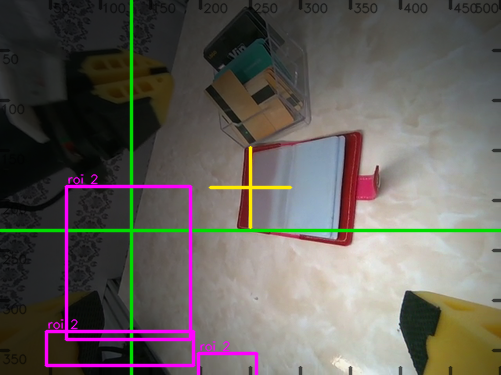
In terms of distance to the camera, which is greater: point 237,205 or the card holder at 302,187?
point 237,205

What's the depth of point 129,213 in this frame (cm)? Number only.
76.8

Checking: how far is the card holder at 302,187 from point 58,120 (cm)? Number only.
21.4

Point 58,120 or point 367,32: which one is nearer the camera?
point 58,120

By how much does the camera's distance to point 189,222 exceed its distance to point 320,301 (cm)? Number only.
21.7

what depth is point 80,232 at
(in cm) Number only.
71.0

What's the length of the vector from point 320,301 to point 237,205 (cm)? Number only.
17.0

